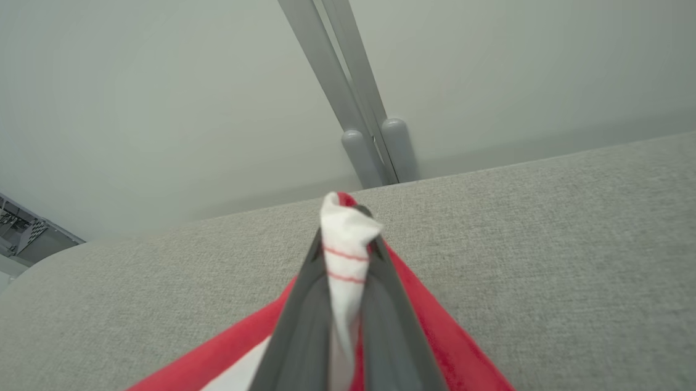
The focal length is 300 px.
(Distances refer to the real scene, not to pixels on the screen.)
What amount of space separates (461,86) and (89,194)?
0.868 meters

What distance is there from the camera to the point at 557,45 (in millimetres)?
366

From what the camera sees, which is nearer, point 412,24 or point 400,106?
point 412,24

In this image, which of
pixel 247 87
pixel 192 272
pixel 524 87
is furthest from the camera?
pixel 247 87

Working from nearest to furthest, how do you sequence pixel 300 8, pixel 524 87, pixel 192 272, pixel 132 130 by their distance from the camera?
1. pixel 192 272
2. pixel 300 8
3. pixel 524 87
4. pixel 132 130

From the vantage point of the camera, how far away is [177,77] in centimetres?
45.2

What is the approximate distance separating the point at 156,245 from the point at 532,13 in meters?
0.480

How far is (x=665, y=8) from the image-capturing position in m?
0.321

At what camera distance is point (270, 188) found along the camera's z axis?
2.058 feet

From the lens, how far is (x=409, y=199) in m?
0.234

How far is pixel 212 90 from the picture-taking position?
0.465 m

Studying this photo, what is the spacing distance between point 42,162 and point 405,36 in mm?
819

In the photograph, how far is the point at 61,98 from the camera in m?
0.501

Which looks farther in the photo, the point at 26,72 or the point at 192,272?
the point at 26,72

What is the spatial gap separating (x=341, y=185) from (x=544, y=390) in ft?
1.606

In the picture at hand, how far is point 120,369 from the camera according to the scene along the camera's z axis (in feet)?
0.670

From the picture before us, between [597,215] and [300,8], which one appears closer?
[597,215]

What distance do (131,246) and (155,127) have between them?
0.993 feet

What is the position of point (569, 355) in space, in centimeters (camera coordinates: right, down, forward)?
(9.3, 6.8, 13.0)

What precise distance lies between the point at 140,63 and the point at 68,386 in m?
0.427

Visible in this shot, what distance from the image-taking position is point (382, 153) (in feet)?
1.741

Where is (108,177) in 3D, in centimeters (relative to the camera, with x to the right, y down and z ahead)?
(-54.4, -4.2, 65.7)

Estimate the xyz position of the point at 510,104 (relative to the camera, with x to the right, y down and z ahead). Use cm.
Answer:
(22.8, -12.8, 43.3)
